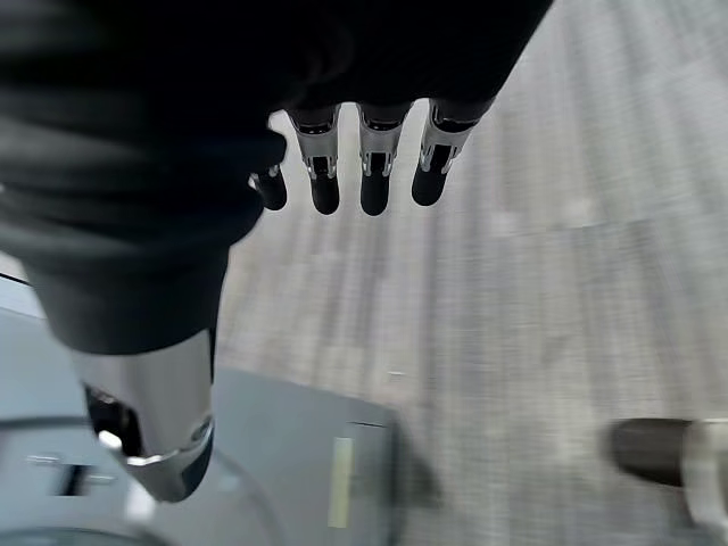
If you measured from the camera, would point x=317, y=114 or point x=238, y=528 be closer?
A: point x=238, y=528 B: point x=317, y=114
B

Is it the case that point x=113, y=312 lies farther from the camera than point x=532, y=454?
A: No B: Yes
A

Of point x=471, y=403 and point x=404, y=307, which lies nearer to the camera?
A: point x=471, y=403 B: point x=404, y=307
A

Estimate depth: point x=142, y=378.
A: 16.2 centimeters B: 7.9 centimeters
B

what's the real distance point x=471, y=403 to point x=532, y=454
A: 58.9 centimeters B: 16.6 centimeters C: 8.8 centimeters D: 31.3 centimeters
C

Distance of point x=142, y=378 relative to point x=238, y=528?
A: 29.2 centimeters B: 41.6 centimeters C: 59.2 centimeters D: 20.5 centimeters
A

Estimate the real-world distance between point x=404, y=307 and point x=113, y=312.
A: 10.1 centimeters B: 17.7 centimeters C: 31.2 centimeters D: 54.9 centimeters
D

